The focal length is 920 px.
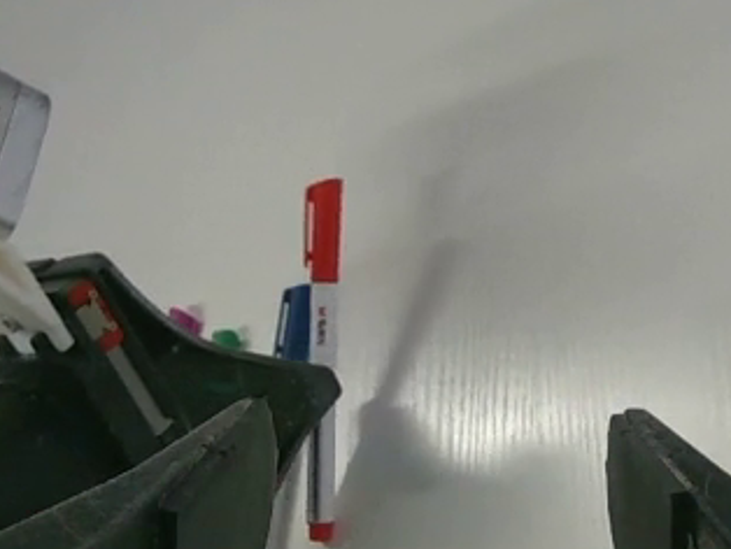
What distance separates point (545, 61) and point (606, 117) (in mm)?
45

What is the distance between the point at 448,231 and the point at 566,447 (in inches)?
4.36

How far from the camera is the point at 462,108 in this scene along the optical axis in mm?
407

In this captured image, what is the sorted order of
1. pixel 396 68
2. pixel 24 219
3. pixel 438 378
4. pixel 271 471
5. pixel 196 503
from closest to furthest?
pixel 196 503 < pixel 271 471 < pixel 438 378 < pixel 396 68 < pixel 24 219

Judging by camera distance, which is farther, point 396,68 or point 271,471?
point 396,68

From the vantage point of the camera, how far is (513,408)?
33.1 centimetres

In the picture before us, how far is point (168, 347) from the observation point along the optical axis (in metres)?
0.288

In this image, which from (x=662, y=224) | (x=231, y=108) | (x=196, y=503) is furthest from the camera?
(x=231, y=108)

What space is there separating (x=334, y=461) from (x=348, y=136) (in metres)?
0.158

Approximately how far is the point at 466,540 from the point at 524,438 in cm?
4.2

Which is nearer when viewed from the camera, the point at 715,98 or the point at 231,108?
the point at 715,98

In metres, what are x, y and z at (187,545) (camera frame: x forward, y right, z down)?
(0.106, -0.020, 0.031)

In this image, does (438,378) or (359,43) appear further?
(359,43)

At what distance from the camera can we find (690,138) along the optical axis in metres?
0.336

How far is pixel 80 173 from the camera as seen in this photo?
551 millimetres

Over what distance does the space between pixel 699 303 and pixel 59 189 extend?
1.270ft

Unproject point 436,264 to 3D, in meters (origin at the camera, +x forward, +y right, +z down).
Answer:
(0.379, 0.030, -0.004)

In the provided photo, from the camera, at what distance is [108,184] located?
1.743ft

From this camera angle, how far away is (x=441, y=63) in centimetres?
42.5

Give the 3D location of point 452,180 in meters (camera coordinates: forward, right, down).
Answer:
(0.393, 0.038, -0.040)

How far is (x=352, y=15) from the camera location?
47.5 centimetres

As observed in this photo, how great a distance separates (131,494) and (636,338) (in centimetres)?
24.2

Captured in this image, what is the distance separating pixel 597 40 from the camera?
0.381 m
